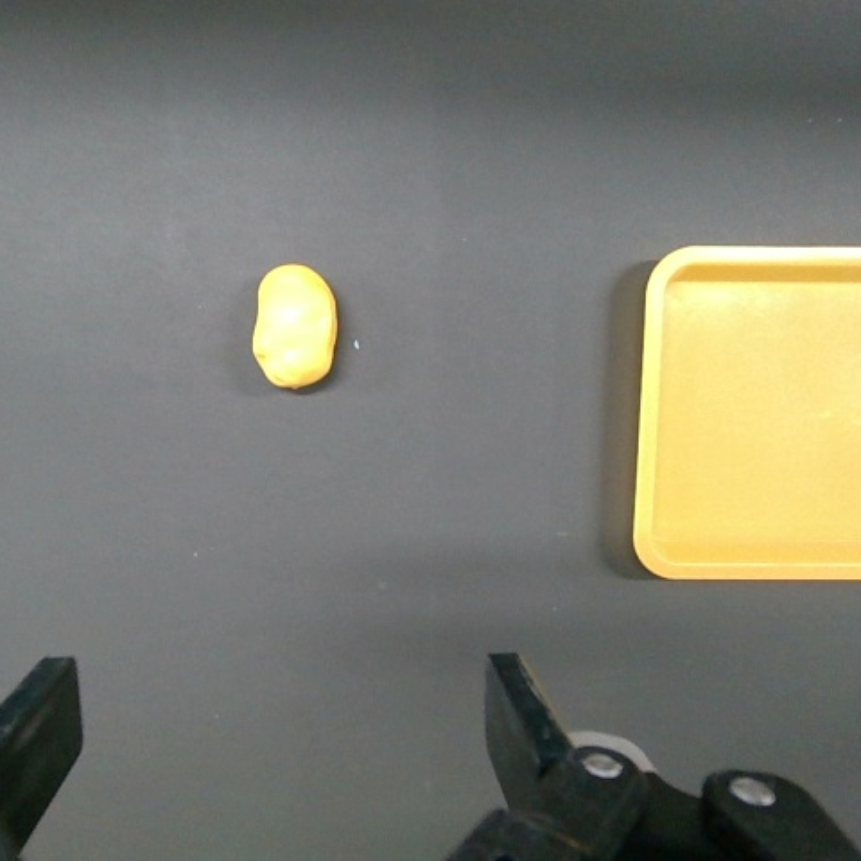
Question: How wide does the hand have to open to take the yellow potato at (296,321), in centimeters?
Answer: 6.1 cm.

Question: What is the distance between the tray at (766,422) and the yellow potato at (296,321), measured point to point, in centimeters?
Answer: 39.0 cm.

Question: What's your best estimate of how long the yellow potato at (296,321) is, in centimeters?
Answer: 9.2 cm.

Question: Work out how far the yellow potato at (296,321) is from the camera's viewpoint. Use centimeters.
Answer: 51.5 cm.

